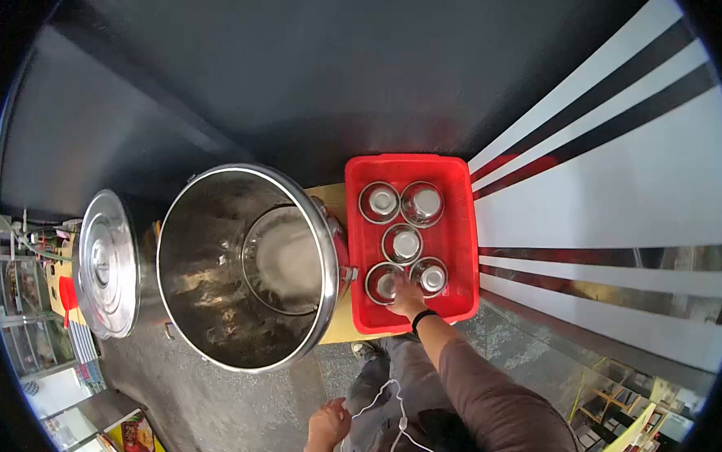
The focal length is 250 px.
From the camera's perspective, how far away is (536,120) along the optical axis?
1.241 feet

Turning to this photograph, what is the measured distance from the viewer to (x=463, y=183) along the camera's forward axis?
787mm

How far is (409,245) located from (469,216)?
227mm

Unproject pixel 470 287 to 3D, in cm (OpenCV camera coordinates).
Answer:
(36.7, 20.9, 76.9)

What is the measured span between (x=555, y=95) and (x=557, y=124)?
0.186 ft

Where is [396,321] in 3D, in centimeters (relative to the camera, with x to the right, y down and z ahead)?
(11.9, 32.1, 79.7)

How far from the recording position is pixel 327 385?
1.257 meters

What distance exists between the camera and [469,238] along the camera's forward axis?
780 millimetres

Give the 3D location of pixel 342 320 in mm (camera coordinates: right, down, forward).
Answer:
(-75, 386, 973)

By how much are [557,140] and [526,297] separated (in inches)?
14.33

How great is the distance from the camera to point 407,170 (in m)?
0.840

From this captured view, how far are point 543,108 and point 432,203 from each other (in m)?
0.519

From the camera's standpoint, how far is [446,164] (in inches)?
31.52

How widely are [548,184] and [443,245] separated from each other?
1.776ft

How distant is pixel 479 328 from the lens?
1.254 metres

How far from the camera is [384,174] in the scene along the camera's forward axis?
0.841 metres

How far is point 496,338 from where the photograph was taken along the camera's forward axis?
1.244 meters

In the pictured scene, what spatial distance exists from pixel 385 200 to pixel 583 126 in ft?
2.097
